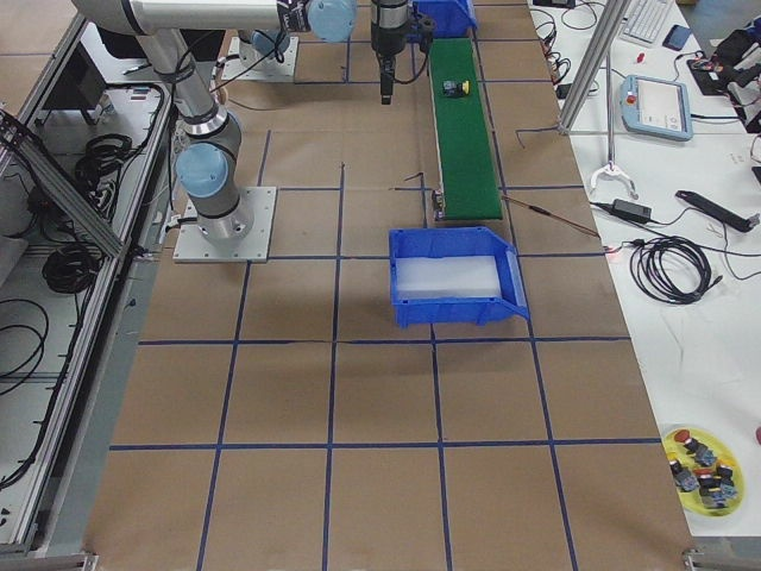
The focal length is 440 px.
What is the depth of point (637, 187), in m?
1.390
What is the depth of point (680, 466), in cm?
95.5
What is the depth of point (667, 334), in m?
1.147
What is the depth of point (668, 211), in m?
1.346
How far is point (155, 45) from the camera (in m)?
0.883
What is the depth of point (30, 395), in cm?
166.0
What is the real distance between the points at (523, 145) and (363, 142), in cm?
50.7
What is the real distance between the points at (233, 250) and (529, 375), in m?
0.816
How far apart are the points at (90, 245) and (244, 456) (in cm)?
151.0
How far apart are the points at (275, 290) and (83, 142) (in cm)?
187.7
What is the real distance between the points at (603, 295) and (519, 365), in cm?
30.5
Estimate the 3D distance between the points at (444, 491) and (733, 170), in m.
1.380
